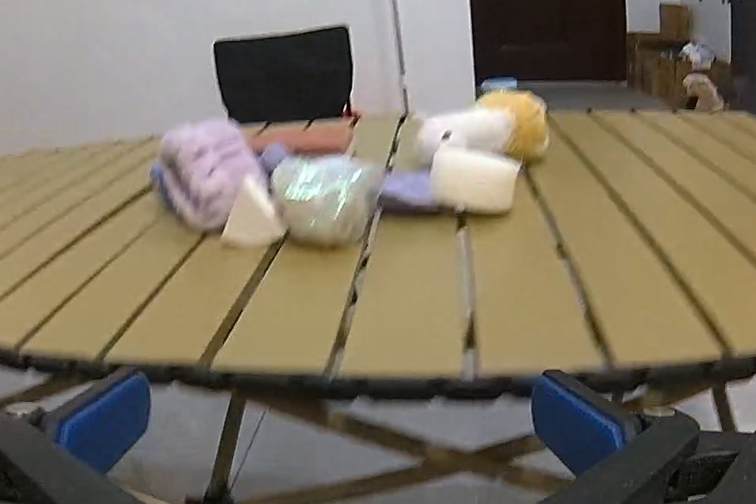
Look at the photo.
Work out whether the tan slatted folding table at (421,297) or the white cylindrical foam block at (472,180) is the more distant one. The white cylindrical foam block
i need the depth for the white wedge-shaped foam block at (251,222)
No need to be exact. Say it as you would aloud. Thirty-eight centimetres
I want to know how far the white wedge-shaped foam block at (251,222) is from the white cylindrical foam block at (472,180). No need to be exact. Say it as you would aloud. Fifteen centimetres
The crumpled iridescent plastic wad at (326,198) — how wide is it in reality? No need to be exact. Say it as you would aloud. Six centimetres
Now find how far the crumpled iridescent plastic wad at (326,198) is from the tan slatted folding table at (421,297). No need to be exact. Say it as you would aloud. Nine centimetres
